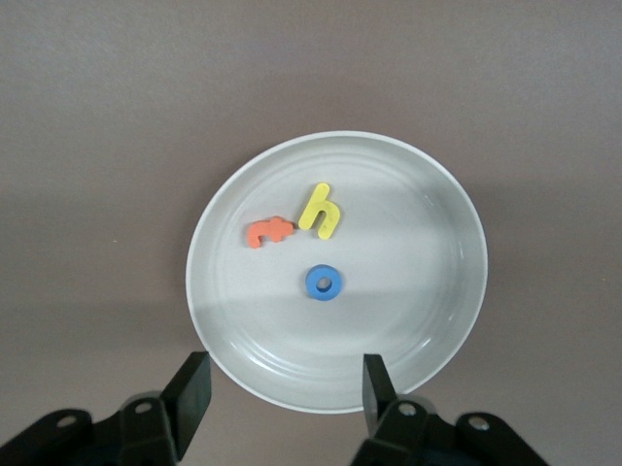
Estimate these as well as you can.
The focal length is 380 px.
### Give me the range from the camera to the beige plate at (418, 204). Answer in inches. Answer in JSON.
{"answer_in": 10.0}

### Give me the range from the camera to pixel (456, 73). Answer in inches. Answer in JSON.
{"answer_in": 9.5}

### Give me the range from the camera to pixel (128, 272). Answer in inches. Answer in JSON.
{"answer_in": 10.2}

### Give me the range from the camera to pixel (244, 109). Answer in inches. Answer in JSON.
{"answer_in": 9.3}

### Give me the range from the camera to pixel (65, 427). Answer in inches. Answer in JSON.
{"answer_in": 4.0}

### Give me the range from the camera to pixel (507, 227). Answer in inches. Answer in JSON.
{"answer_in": 10.7}

